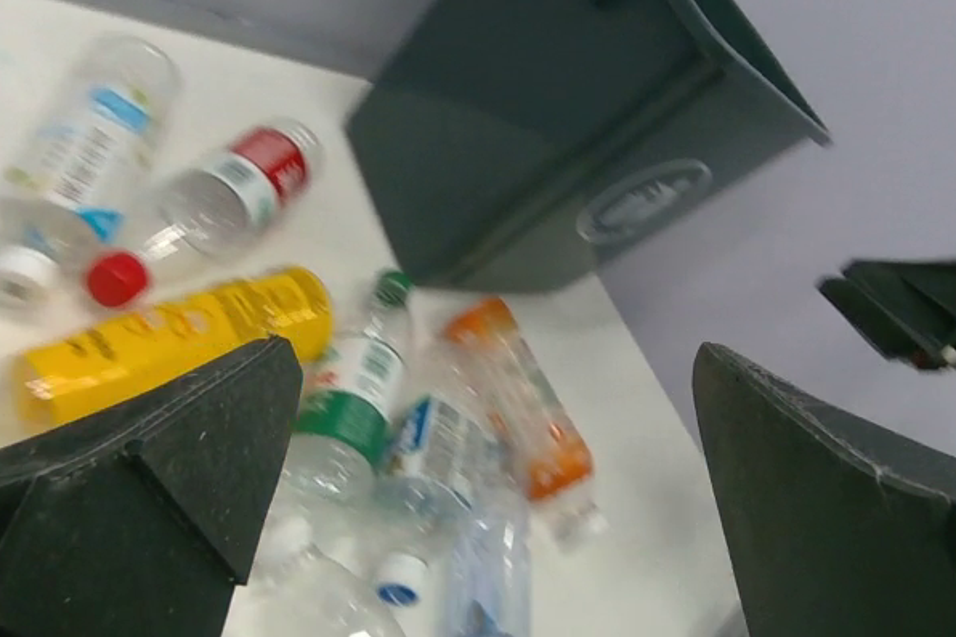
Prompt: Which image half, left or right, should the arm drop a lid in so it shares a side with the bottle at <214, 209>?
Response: Left

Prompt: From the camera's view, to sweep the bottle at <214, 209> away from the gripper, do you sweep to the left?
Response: Yes

